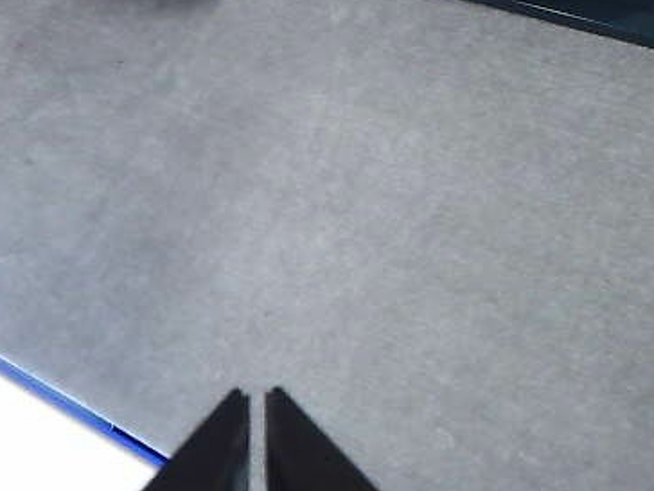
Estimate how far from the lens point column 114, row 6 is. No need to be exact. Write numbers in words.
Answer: Forty-one centimetres.
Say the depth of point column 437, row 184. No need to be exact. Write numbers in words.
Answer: Thirty-five centimetres.
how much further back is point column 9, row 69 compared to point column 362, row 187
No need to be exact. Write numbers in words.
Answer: Six centimetres.
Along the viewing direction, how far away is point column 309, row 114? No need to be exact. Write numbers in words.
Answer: Thirty-seven centimetres.
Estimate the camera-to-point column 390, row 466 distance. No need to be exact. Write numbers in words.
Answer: Thirty-two centimetres.
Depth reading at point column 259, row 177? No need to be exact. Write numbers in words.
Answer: Thirty-seven centimetres.
